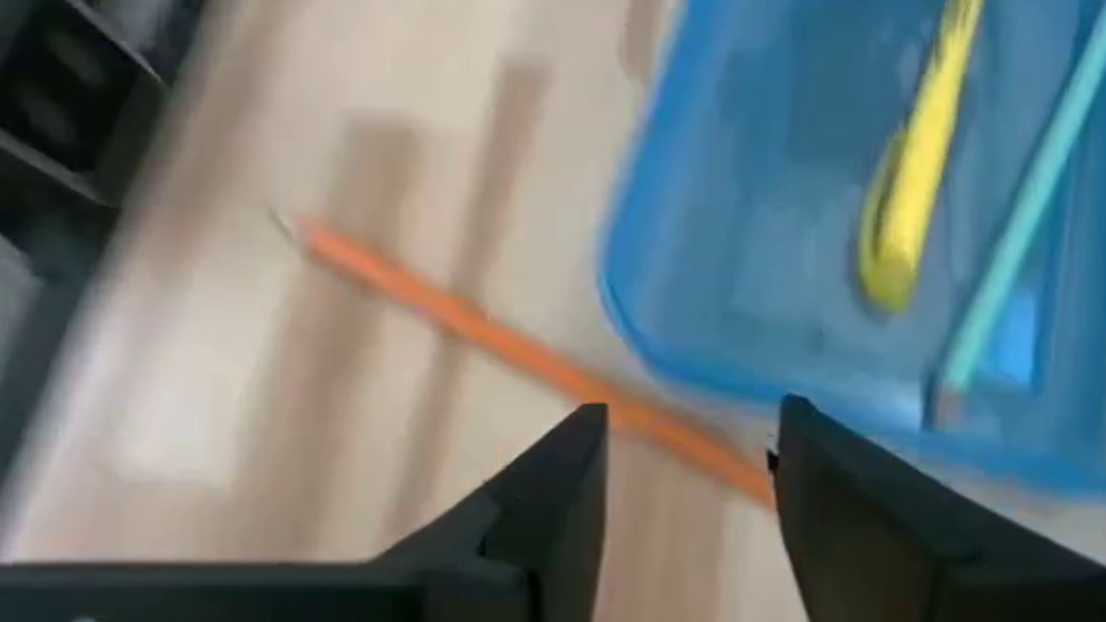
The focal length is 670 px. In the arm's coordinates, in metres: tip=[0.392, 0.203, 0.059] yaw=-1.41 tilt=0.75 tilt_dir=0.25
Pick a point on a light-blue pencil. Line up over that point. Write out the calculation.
Light-blue pencil: pixel (1037, 192)
Going straight down, the gripper lands at: (692, 483)
Error right in the picture ≈ 0.096 m
Error up in the picture ≈ 0.077 m
Picture right, in the arm's axes = (cos(yaw), sin(yaw)) = (cos(-1.41), sin(-1.41)) = (0.160, -0.987)
Picture up, in the arm's axes = (-sin(yaw), cos(yaw)) = (0.987, 0.160)
Move = error right · picture right + error up · picture up = 0.096 · (0.160, -0.987) + 0.077 · (0.987, 0.160) = (0.091, -0.082) m
New position = tip + move = (0.392, 0.203) + (0.091, -0.082) = (0.483, 0.121) m
Length of the move = √(0.091² + (-0.082)²) = 0.122 m
Already lined up (within 0.02 m)? 0.122 ≥ 0.02, so no
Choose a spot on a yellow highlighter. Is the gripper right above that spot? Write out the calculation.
Yellow highlighter: pixel (907, 178)
Going straight down, the gripper lands at: (692, 483)
Error right in the picture ≈ 0.059 m
Error up in the picture ≈ 0.076 m
Picture right, in the arm's axes = (cos(yaw), sin(yaw)) = (cos(-1.41), sin(-1.41)) = (0.160, -0.987)
Picture up, in the arm's axes = (-sin(yaw), cos(yaw)) = (0.987, 0.160)
Move = error right · picture right + error up · picture up = 0.059 · (0.160, -0.987) + 0.076 · (0.987, 0.160) = (0.084, -0.046) m
New position = tip + move = (0.392, 0.203) + (0.084, -0.046) = (0.476, 0.157) m
Length of the move = √(0.084² + (-0.046)²) = 0.096 m
Lined up (within 0.02 m)? 0.096 ≥ 0.02, so no
